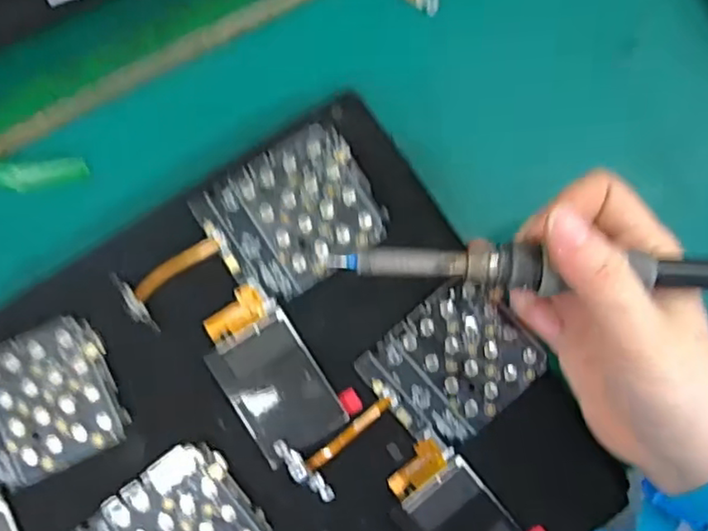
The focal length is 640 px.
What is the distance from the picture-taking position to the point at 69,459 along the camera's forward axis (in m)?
0.306

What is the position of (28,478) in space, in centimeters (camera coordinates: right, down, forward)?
(-15.0, 10.0, 30.5)

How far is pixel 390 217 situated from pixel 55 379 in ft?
0.575

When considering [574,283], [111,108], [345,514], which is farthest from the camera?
[111,108]

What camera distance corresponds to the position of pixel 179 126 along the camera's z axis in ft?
1.162

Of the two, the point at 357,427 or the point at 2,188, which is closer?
the point at 357,427

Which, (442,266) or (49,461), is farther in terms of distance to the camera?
(49,461)

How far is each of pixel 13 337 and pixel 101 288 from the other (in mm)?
47

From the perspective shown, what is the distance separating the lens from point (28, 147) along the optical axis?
34.3 centimetres

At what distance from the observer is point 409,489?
11.76 inches

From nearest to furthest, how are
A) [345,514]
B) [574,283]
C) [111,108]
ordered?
[574,283] → [345,514] → [111,108]

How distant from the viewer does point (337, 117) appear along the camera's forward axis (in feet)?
1.047

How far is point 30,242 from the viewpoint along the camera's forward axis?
0.359m

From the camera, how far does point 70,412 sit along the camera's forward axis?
12.13 inches

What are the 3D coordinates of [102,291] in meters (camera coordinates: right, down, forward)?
(-0.117, 0.013, 0.313)

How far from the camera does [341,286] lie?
0.310 metres

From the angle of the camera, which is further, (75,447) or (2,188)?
(2,188)

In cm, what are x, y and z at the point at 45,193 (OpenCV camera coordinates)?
(-16.0, -3.6, 35.3)

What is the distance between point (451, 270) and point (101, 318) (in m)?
0.171

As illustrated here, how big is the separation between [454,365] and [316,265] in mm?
82

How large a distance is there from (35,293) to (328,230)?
5.55 inches

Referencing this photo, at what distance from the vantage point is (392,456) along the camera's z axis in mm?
302

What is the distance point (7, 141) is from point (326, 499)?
23.7cm
